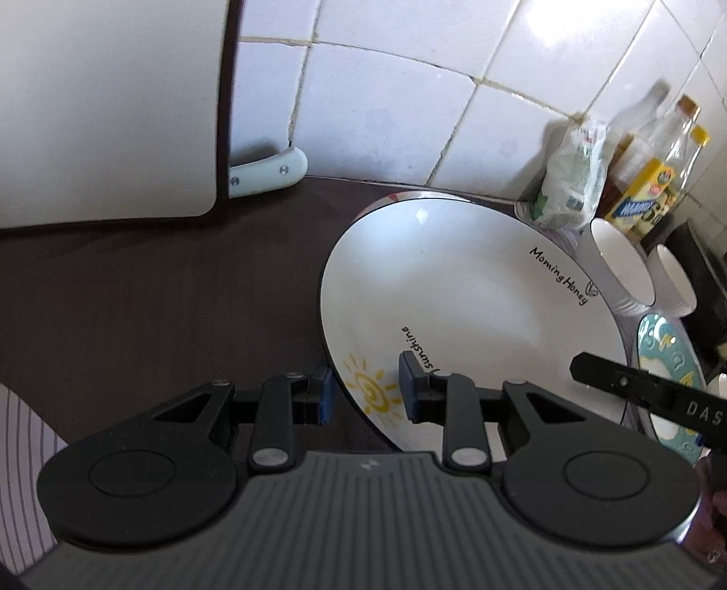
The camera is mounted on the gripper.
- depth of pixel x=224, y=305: 0.205 metres
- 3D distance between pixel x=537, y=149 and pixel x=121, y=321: 0.425 metres
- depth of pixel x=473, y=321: 0.199 metres
